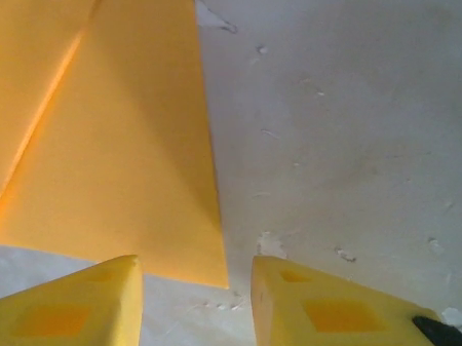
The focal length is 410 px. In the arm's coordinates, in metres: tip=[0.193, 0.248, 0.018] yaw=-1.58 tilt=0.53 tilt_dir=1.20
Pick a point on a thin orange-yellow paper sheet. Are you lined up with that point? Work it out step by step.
Thin orange-yellow paper sheet: at (77, 106)
Spot straight below the gripper: (215, 255)
Error right in the picture ≈ -0.041 m
Error up in the picture ≈ 0.035 m
Picture right, in the arm's axes = (cos(yaw), sin(yaw)) = (cos(-1.58), sin(-1.58)) = (-0.009, -1.000)
Picture up, in the arm's axes = (-sin(yaw), cos(yaw)) = (1.000, -0.009)
Move = error right · picture right + error up · picture up = -0.041 · (-0.009, -1.000) + 0.035 · (1.000, -0.009) = (0.035, 0.041) m
New position = tip + move = (0.193, 0.248) + (0.035, 0.041) = (0.228, 0.289) m
Distance to move = √(0.035² + 0.041²) = 0.054 m
Lined up (within 0.02 m)? 0.054 ≥ 0.02, so no
